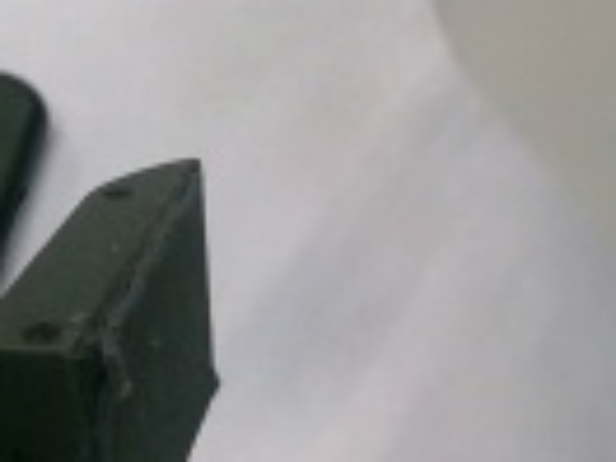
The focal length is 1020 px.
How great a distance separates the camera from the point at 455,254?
0.824ft

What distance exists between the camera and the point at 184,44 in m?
0.274

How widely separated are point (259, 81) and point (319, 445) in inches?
4.07

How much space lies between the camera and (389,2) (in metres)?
0.301

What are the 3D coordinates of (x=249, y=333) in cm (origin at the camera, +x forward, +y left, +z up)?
(22.7, 1.2, -2.3)

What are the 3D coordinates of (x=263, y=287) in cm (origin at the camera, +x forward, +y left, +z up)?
(23.5, 1.0, -1.3)

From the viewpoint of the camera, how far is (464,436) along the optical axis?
0.223m

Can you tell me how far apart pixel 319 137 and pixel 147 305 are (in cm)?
18.2

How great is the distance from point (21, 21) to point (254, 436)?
0.418 feet

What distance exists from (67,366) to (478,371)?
0.172 m

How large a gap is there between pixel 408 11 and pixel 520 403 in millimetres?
127

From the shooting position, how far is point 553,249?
0.259 metres

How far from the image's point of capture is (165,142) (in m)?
0.253

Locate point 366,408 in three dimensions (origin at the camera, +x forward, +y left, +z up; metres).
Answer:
(0.222, -0.013, -0.039)

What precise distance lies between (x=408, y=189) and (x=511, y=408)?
0.064 meters

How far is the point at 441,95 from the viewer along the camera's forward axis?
0.282 m

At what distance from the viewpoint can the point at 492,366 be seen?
0.235m

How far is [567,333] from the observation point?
0.802ft
